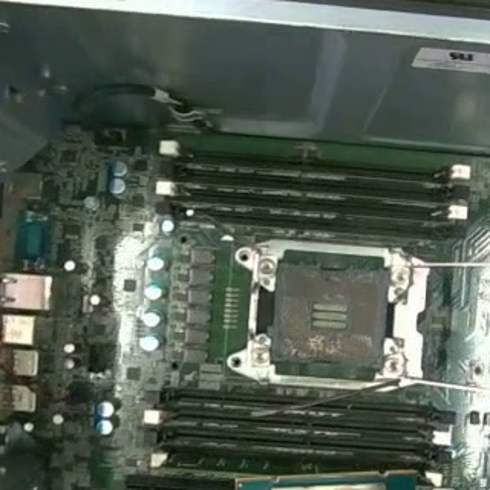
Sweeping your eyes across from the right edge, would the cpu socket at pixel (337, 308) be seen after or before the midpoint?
before

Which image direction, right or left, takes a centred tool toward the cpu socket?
right

